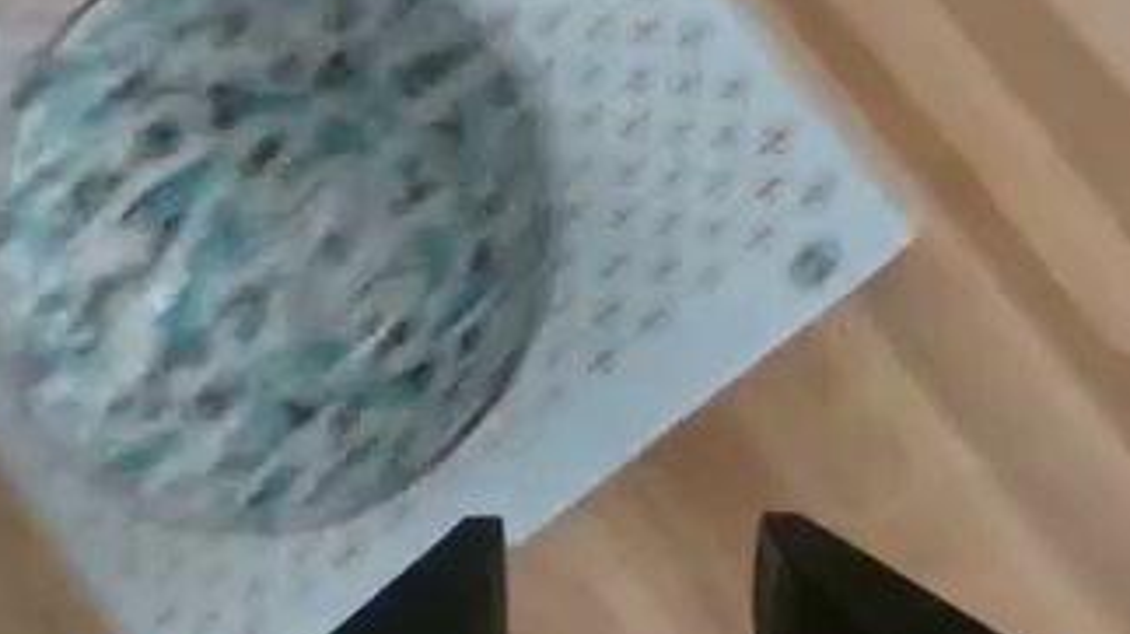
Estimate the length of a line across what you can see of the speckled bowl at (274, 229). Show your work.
Physical size ≈ 14.5 cm
Opposite edges: (5, 188), (546, 284)
Size in the image = √((546 - 5)² + (284 - 188)²) = 549 px
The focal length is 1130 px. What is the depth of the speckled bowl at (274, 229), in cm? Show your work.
Distance from the camera = focal length · physical size / size in the image = 1130 · 14.5 / 549 = 29.8 cm
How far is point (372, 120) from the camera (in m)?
0.273
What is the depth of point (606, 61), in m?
0.274
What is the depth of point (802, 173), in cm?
26.8
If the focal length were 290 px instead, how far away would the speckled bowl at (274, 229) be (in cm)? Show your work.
Distance from the camera = focal length · physical size / size in the image = 290 · 14.5 / 549 = 7.7 cm
